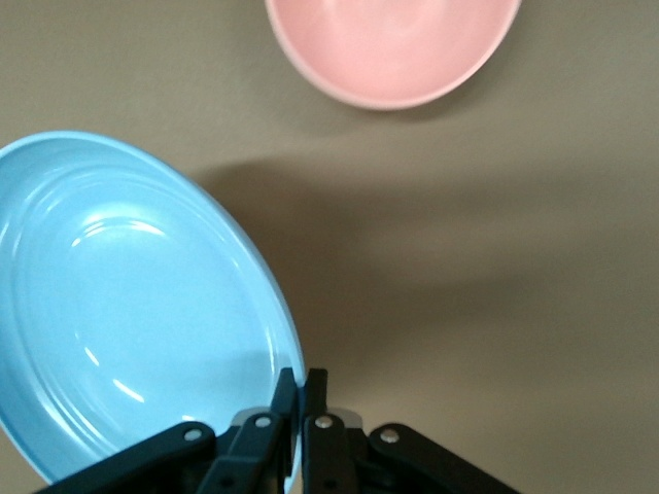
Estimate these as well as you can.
At which pixel can you see a blue plate, and how far away, in centimeters? Answer: (125, 309), 16 cm
